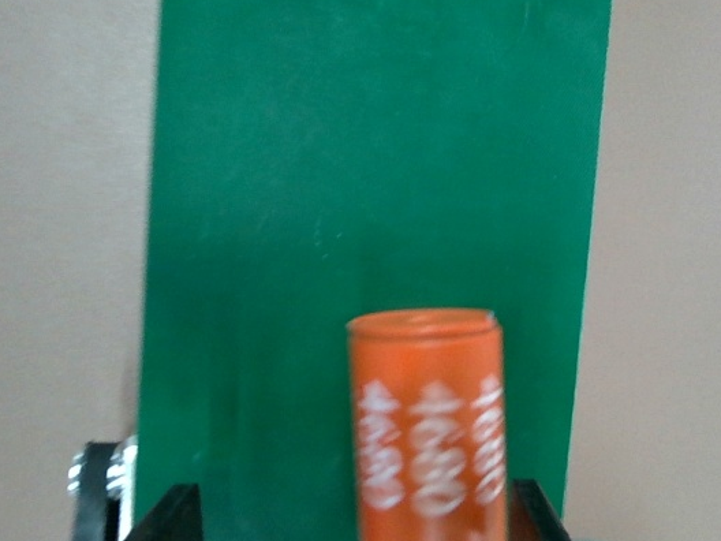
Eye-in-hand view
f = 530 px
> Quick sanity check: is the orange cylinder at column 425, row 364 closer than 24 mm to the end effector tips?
No
